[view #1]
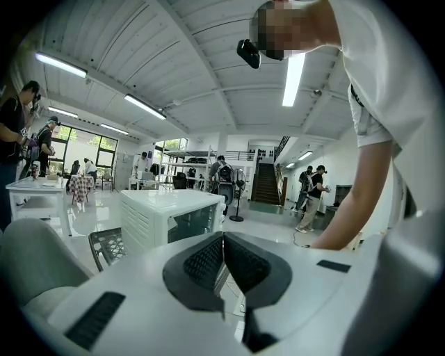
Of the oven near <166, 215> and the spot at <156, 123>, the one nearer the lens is the oven near <166, 215>.
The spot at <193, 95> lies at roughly 2.03 m from the camera.
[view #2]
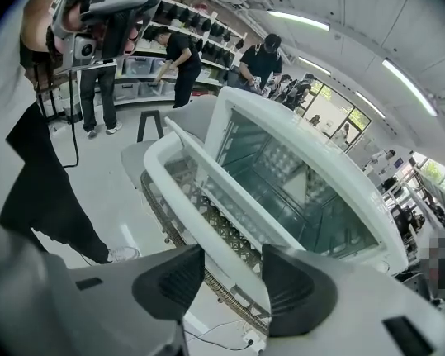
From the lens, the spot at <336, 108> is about 3.63 m away.
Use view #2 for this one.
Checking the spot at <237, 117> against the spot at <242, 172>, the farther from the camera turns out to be the spot at <242, 172>.
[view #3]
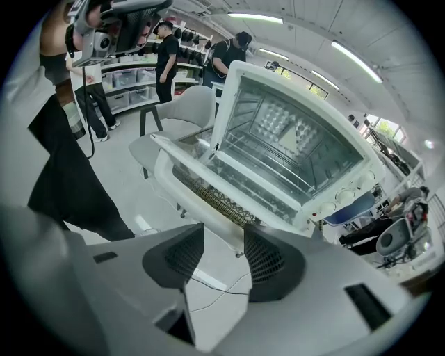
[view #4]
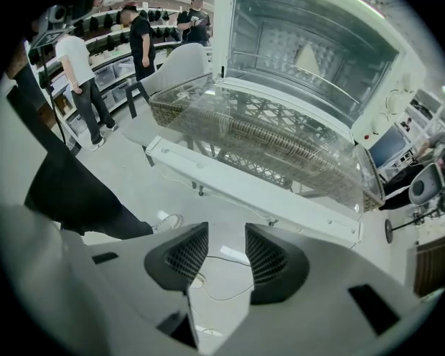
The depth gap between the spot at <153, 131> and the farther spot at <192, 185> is 0.36 m.
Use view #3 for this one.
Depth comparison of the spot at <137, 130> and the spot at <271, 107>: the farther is the spot at <137, 130>.
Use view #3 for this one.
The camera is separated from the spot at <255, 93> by 0.29 m.
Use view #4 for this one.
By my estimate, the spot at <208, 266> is 0.60 m from the camera.
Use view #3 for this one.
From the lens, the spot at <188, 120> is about 0.73 m away.
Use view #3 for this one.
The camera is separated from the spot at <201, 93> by 0.60 m.
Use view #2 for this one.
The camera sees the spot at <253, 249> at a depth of 0.30 m.
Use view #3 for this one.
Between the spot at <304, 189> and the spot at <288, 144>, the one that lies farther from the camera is the spot at <288, 144>.
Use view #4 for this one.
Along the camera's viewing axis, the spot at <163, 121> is 0.22 m out.
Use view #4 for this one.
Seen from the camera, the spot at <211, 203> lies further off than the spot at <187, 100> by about 0.56 m.
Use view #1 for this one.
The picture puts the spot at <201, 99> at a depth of 2.18 m.
